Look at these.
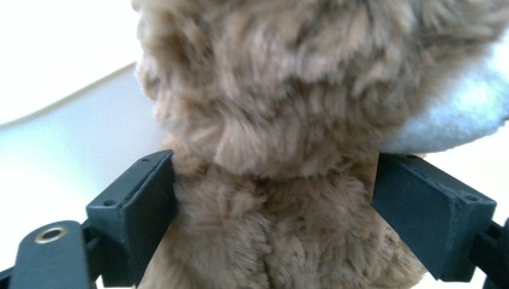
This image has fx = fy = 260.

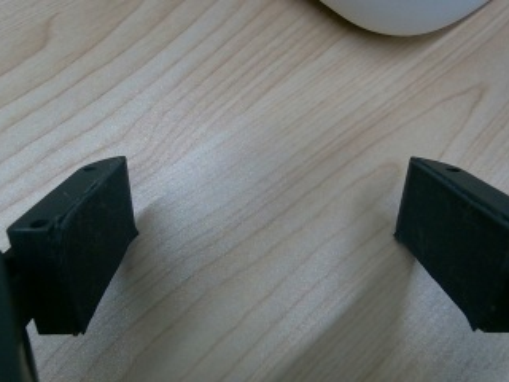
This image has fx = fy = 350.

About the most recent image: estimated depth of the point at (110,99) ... 0.120 m
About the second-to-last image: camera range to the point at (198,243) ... 0.090 m
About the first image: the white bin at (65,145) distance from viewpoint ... 0.118 m
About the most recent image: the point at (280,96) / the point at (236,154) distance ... 0.029 m
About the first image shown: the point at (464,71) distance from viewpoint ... 0.065 m
